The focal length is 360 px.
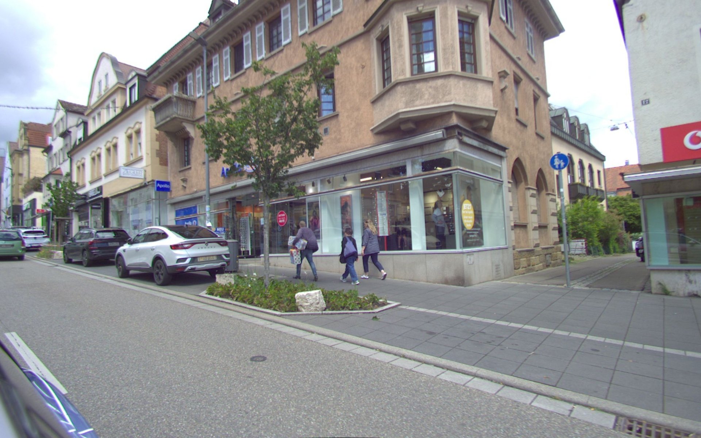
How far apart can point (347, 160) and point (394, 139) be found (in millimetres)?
1695

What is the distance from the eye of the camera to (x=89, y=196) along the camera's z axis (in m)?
28.3

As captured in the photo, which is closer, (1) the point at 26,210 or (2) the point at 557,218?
(2) the point at 557,218

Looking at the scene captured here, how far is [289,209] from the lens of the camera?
20.8m

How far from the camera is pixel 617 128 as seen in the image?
2185 cm

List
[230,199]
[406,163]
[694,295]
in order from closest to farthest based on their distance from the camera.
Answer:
1. [694,295]
2. [406,163]
3. [230,199]

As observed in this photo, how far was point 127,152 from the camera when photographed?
23.9m

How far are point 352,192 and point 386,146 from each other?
7.54 ft

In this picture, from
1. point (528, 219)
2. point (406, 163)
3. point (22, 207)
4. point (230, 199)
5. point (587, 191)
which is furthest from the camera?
point (22, 207)

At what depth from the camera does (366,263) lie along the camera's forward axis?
33.0ft

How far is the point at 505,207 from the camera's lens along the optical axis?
11196mm

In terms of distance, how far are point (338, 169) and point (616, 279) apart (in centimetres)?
839

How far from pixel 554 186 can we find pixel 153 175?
21.2 m

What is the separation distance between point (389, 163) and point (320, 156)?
9.01 feet

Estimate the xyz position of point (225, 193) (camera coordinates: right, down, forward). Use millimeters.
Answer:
(-5173, -1008, 15774)

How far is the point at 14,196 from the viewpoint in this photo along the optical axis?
47453 millimetres

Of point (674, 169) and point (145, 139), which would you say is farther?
point (145, 139)

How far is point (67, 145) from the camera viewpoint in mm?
33309

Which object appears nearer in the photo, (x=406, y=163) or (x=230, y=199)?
(x=406, y=163)

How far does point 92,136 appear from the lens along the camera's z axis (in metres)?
27.4

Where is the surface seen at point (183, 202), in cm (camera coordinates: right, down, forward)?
(-806, -76, 1817)

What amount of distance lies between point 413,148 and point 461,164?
1.64 meters

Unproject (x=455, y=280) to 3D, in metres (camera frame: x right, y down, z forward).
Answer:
(2.71, 1.50, 8.93)
